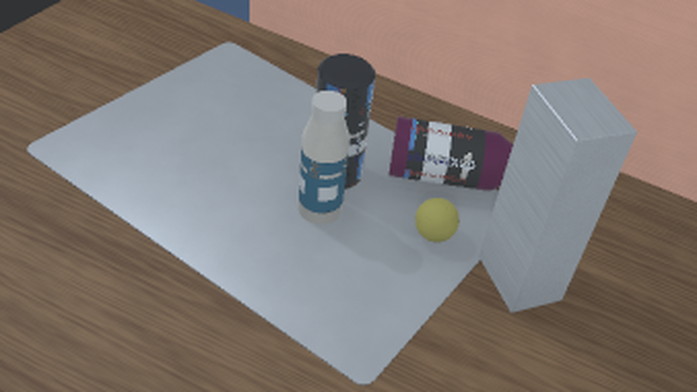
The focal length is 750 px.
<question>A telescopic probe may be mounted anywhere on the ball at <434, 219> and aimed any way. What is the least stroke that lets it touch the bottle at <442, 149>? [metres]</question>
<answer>0.04</answer>
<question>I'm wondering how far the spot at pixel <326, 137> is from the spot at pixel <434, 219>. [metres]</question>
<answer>0.13</answer>
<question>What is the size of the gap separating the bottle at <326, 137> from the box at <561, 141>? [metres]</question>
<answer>0.14</answer>
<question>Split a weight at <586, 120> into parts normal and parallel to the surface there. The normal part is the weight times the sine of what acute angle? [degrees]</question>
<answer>90</answer>
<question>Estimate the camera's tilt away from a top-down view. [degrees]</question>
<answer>46</answer>
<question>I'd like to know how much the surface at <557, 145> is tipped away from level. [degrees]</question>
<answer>90</answer>
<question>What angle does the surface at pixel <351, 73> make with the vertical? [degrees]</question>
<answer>88</answer>
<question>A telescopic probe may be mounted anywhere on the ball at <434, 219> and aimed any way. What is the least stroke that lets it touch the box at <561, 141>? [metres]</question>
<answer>0.03</answer>
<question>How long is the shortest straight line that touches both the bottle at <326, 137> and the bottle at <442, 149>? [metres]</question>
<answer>0.05</answer>
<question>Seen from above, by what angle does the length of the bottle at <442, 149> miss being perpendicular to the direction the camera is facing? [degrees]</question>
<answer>7</answer>
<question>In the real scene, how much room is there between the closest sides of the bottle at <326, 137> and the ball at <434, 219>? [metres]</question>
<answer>0.07</answer>
